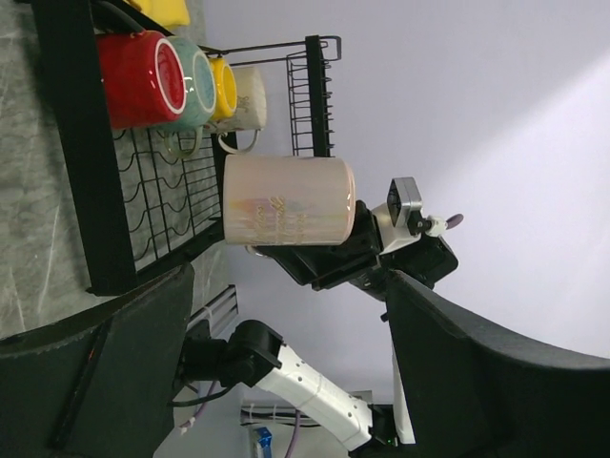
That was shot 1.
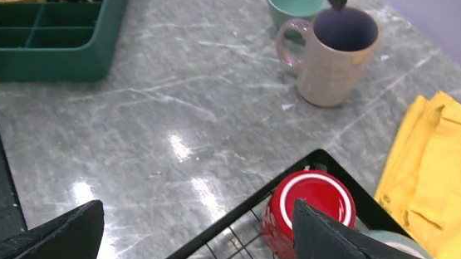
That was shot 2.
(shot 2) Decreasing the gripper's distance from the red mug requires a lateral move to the right.
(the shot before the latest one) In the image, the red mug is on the left.
